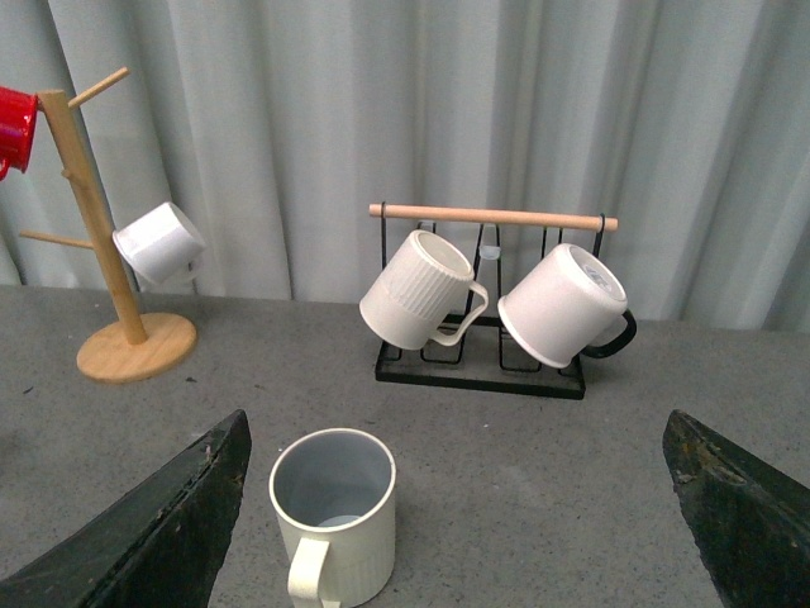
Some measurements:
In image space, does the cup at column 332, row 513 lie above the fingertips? No.
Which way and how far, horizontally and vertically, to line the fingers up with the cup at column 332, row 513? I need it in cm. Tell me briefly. You'd go 6.7 cm left and 27.1 cm down.
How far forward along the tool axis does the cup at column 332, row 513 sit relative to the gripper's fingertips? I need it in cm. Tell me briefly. About 18.9 cm.
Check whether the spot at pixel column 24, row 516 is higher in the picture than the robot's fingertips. No.
